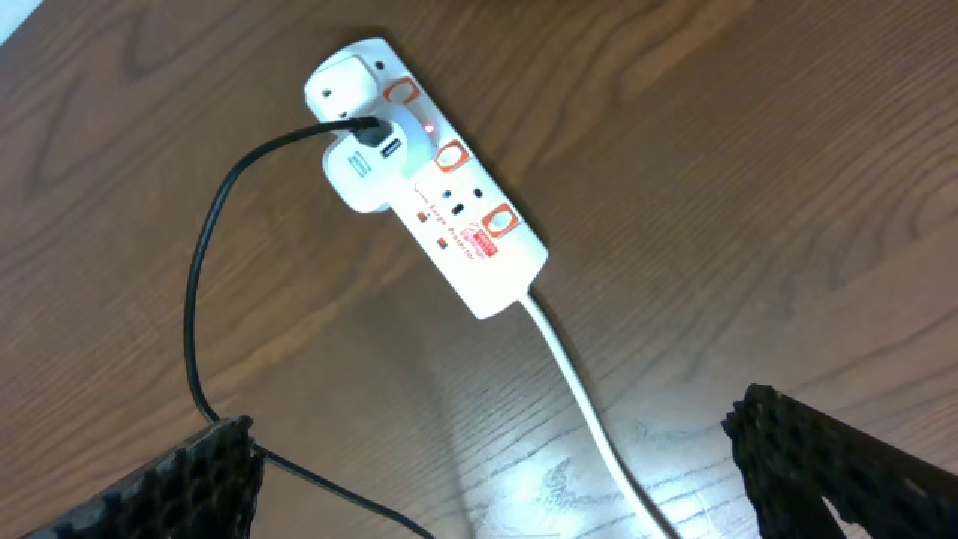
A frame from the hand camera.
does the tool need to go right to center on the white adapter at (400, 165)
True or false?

False

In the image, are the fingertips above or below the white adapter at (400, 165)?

Below

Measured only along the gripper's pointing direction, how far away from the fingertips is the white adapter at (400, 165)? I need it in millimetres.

221 millimeters

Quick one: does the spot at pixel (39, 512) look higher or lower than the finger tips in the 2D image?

Lower

